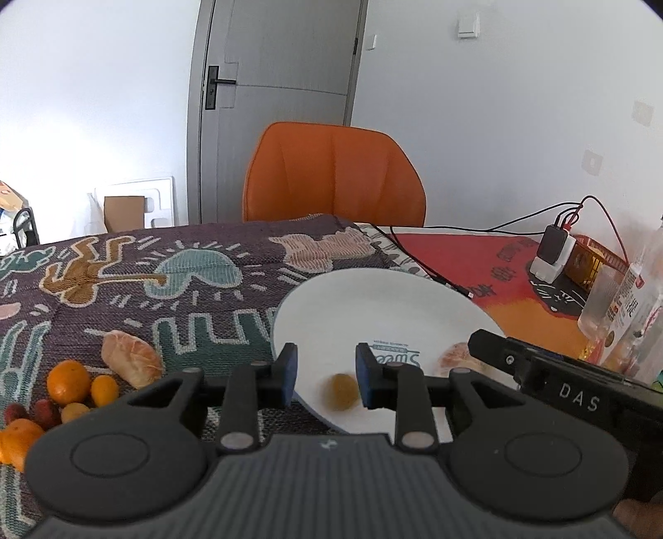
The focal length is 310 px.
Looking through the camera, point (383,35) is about 116.5 centimetres away.
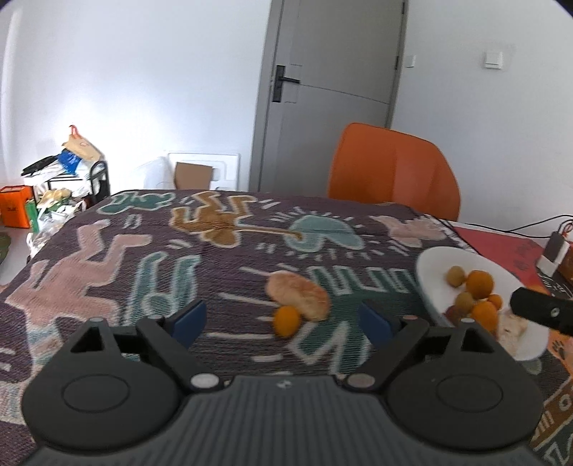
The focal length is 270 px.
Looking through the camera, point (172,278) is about 25.7 centimetres away.
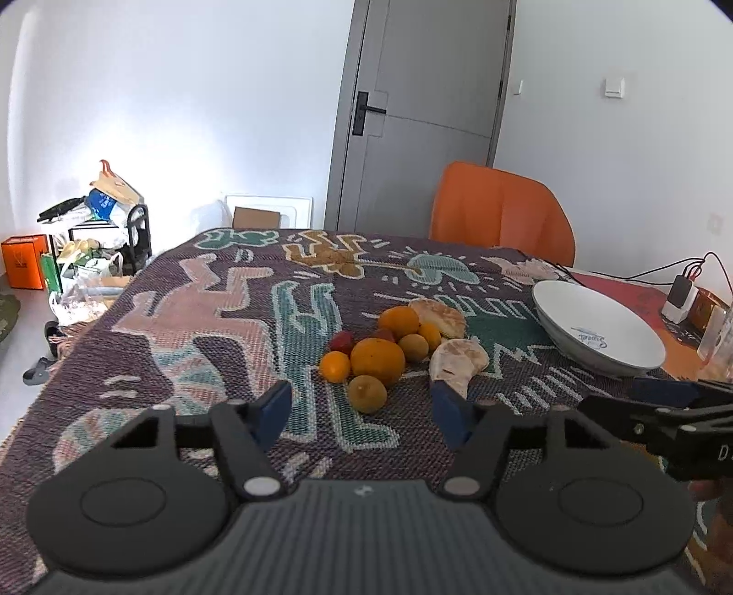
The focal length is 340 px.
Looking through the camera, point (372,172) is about 167.3 centimetres away.
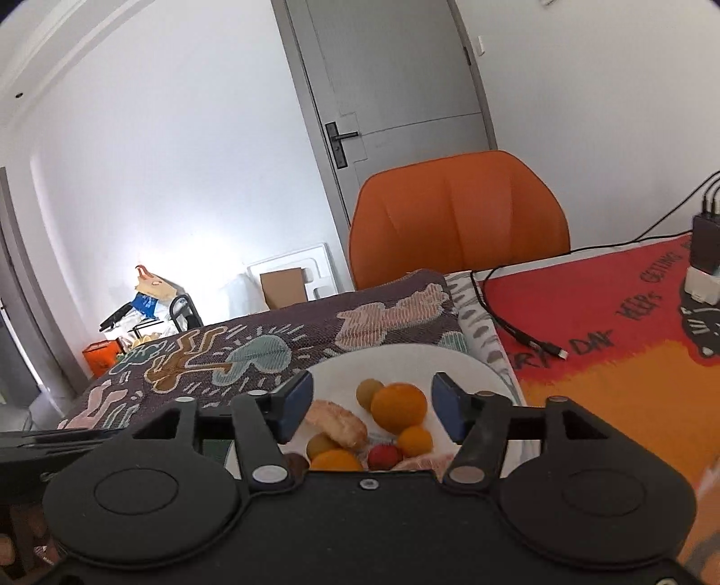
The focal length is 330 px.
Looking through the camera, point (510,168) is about 66.2 centimetres away.
